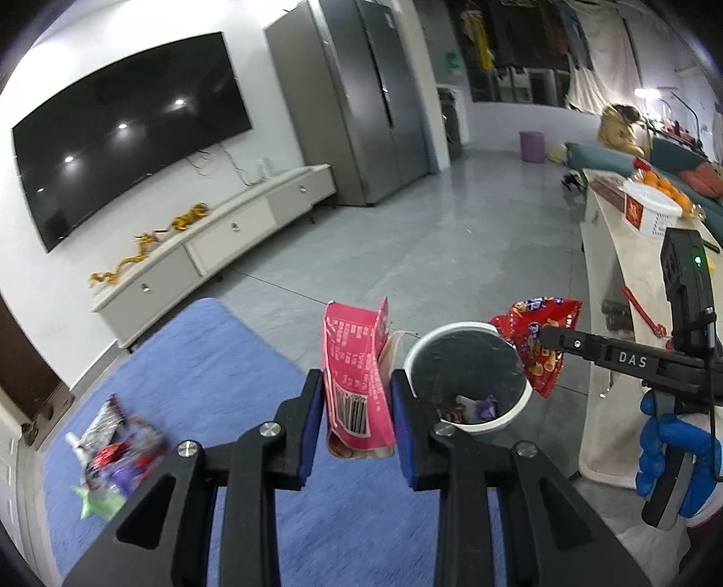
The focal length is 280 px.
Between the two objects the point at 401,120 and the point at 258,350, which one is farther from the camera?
the point at 401,120

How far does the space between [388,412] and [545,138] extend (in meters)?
3.851

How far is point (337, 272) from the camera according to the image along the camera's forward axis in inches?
52.97

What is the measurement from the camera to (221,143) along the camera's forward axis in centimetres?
147.3

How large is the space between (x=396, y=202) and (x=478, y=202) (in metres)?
0.596

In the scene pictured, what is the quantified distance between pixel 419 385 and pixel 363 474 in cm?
39.2

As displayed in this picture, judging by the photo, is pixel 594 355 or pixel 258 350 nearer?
pixel 594 355

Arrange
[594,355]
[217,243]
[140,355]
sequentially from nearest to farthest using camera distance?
[594,355], [140,355], [217,243]

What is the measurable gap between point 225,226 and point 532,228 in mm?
1761

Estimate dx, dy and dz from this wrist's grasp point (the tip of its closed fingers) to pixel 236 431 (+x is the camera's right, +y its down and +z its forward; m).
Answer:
(-0.123, 0.094, 0.111)

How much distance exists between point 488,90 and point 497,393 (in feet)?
12.462

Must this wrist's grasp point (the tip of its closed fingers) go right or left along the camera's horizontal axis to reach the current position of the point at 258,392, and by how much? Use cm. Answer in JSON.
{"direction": "left", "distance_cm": 10.8}

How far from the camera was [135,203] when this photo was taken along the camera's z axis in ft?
3.803

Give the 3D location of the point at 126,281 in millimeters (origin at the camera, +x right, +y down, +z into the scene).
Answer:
(-1181, -114, 1047)

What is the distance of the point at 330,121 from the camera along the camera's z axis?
1.623m

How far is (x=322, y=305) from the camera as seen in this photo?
3.827ft

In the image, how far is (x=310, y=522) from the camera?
163 millimetres

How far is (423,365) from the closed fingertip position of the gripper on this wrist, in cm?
46.2

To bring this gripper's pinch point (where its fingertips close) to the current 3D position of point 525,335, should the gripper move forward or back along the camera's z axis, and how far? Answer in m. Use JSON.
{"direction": "forward", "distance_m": 0.064}

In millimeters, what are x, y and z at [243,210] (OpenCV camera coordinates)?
(-686, -566, 1501)

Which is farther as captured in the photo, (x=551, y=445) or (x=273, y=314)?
(x=273, y=314)

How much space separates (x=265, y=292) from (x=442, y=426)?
1.384 m

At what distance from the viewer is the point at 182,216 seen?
1.349 m

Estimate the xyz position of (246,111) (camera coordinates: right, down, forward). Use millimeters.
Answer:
(-764, -1323, 1450)

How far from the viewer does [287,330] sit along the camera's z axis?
1095mm

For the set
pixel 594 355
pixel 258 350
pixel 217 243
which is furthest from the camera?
pixel 217 243

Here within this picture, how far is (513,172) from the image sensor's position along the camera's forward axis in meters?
2.166
